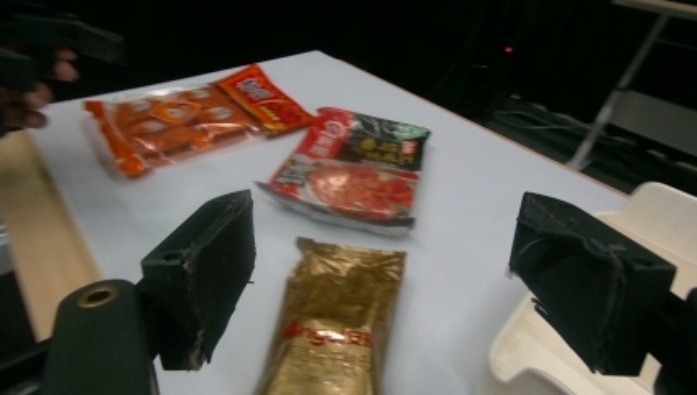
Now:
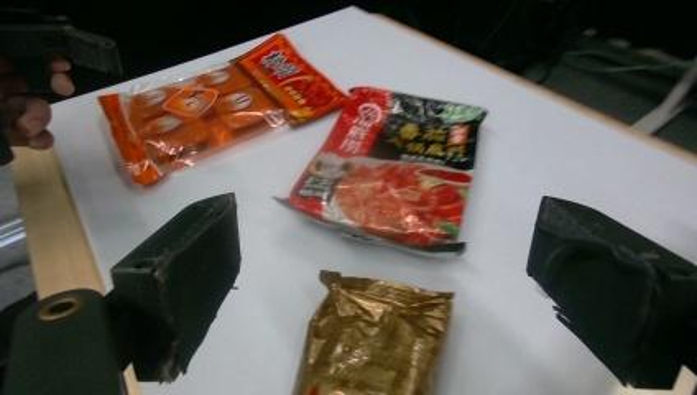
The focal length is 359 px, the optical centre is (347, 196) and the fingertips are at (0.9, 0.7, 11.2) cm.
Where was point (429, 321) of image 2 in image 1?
[388, 273]
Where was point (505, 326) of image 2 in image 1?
[445, 284]
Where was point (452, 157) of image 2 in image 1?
[404, 162]
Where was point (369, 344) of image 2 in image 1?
[338, 290]
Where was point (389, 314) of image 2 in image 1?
[354, 269]
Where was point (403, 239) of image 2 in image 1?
[365, 216]
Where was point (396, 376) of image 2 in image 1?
[362, 308]
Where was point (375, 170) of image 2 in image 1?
[341, 167]
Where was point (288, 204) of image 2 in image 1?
[268, 189]
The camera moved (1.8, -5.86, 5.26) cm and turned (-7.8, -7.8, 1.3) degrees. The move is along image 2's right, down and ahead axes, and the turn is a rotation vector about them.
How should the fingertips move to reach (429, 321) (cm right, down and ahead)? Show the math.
Match in image 1: (388, 273)
Lens distortion: small
Without the rotation = (388, 273) rotated by (7.8, 7.8, -1.3) degrees = (439, 223)
Parallax in y = 223 - 321 = -98 px
Pixels from centre = 223 - 196 = 27 px
Depth = (focal length × move down - pixels from centre × move ahead) / parallax = (359 × (-5.86) - 27 × 5.26) / (-98) = (-2103.74 - 142.02) / (-98) = -2245.76 / (-98) = 22.9 cm
Right of the camera = (x - centre x) × depth / focal length = (429 - 347) × 22.9 / 359 = 5.2 cm
Down from the camera = (y - centre y) × depth / focal length = (321 - 196) × 22.9 / 359 = 8.0 cm
From the fingertips = (right, down, depth) - fingertips = (5.2, 8.0, 22.9) - (0.9, 0.7, 11.2) = (4.3, 7.3, 11.7) cm
Between the fingers? no
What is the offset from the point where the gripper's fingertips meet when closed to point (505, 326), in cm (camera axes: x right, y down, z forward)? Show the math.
Match in image 1: (445, 284)
Lens distortion: small
Without the rotation = (445, 284) rotated by (7.8, 7.8, -1.3) degrees = (498, 234)
Parallax in y = 234 - 326 = -92 px
Pixels from centre = 234 - 196 = 38 px
Depth = (focal length × move down - pixels from centre × move ahead) / parallax = (359 × (-5.86) - 38 × 5.26) / (-92) = (-2103.74 - 199.88) / (-92) = -2303.62 / (-92) = 25.0 cm
Right of the camera = (x - centre x) × depth / focal length = (505 - 347) × 25.0 / 359 = 11.0 cm
Down from the camera = (y - centre y) × depth / focal length = (326 - 196) × 25.0 / 359 = 9.1 cm
From the fingertips = (right, down, depth) - fingertips = (11.0, 9.1, 25.0) - (0.9, 0.7, 11.2) = (10.1, 8.4, 13.8) cm
Between the fingers? no
